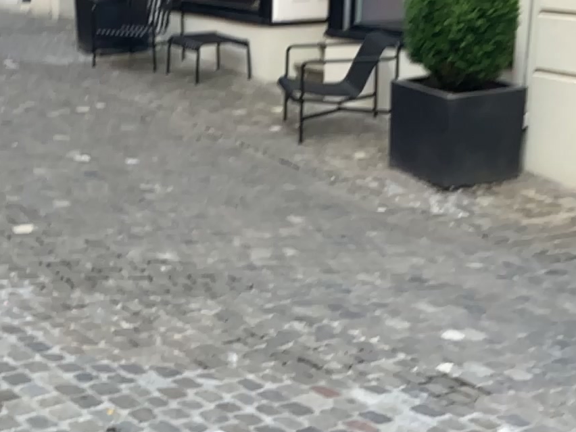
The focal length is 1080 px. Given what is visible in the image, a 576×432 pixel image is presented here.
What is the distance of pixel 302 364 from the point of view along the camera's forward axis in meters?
4.04

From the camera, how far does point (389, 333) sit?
4.53 metres

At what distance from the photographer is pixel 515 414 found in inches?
151

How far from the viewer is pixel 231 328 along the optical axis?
4311mm

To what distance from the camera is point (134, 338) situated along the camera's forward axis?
404 cm

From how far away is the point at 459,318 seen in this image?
16.0 feet
